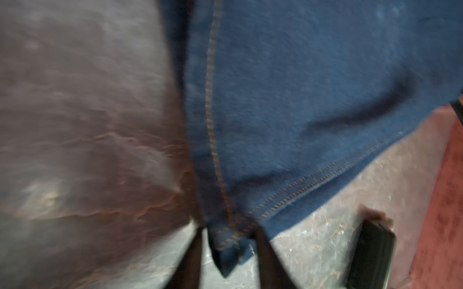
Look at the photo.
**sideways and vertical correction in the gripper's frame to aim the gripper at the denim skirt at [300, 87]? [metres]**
0.046 metres right, 0.071 metres up

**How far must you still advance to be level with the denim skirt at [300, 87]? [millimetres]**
46 millimetres

